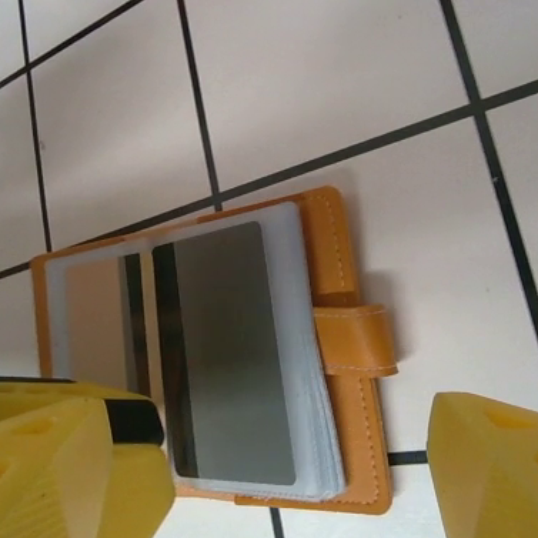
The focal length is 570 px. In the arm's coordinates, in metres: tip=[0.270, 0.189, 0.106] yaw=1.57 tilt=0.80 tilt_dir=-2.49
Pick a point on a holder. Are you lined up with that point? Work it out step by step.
Holder: at (357, 341)
Spot straight below the gripper: (432, 363)
Offset right in the picture ≈ -0.019 m
Offset up in the picture ≈ 0.007 m
Picture right, in the arm's axes = (cos(yaw), sin(yaw)) = (cos(1.57), sin(1.57)) = (0.001, 1.000)
Picture up, in the arm's axes = (-sin(yaw), cos(yaw)) = (-1.000, 0.001)
Move = offset right × picture right + offset up × picture up = -0.019 × (0.001, 1.000) + 0.007 × (-1.000, 0.001) = (-0.007, -0.019) m
New position = tip + move = (0.270, 0.189) + (-0.007, -0.019) = (0.263, 0.170) m
Distance to move = √((-0.007)² + (-0.019)²) = 0.02025 m
Lined up (within 0.02 m)? 0.02025 ≥ 0.02, so no
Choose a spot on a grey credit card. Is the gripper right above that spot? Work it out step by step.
Grey credit card: at (230, 356)
Spot straight below the gripper: (432, 363)
Offset right in the picture ≈ -0.065 m
Offset up in the picture ≈ 0.001 m
Picture right, in the arm's axes = (cos(yaw), sin(yaw)) = (cos(1.57), sin(1.57)) = (0.001, 1.000)
Picture up, in the arm's axes = (-sin(yaw), cos(yaw)) = (-1.000, 0.001)
Move = offset right × picture right + offset up × picture up = -0.065 × (0.001, 1.000) + 0.001 × (-1.000, 0.001) = (-0.001, -0.065) m
New position = tip + move = (0.270, 0.189) + (-0.001, -0.065) = (0.269, 0.124) m
Distance to move = √((-0.001)² + (-0.065)²) = 0.065 m
Lined up (within 0.02 m)? 0.065 ≥ 0.02, so no
